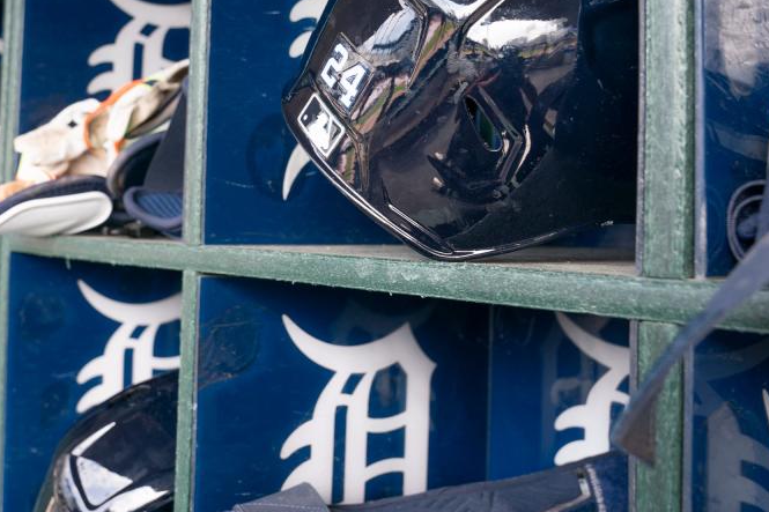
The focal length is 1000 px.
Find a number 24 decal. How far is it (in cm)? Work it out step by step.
Pixel: (344, 76)
Opposite edges: (337, 44), (349, 109)
Span in the image = sqrt((349 - 337)^2 + (109 - 44)^2) = 66 px
Real span: about 4.1 cm
Depth = focal length * real span / span in the image = 1000 * 4.1 / 66 = 62.1 cm
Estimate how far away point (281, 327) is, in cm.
74.6
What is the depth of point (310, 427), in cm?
76.2
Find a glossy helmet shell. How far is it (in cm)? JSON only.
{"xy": [481, 66], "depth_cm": 57.6}
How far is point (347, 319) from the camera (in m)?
0.784
